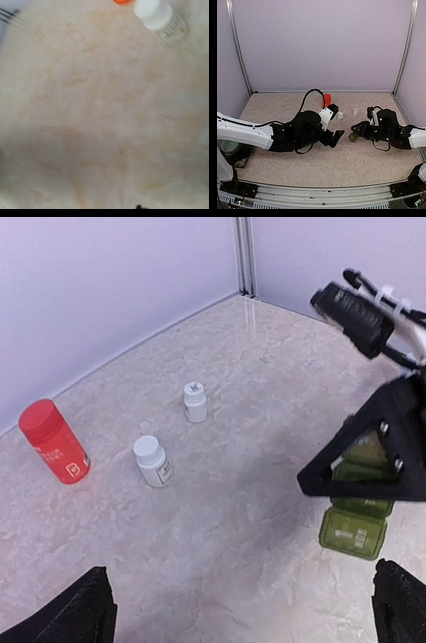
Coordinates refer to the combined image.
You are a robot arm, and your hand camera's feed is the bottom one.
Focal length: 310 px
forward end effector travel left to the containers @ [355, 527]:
0.07 m.
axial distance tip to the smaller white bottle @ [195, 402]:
0.31 m.
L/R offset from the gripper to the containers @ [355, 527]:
0.07 m right.
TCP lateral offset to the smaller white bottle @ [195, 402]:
0.05 m left.
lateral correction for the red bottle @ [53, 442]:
0.21 m left.
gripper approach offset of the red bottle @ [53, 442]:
0.22 m.
